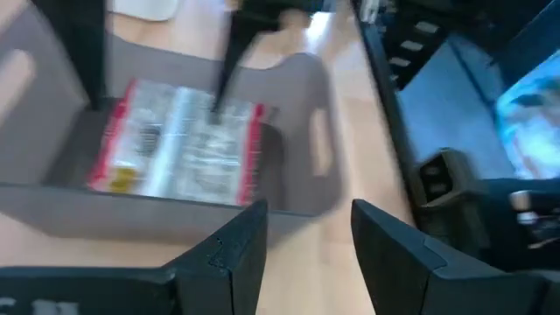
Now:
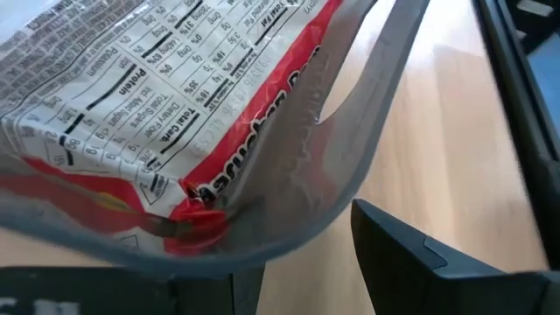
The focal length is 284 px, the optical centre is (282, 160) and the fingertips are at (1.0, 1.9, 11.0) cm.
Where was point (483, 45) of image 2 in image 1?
[375, 89]
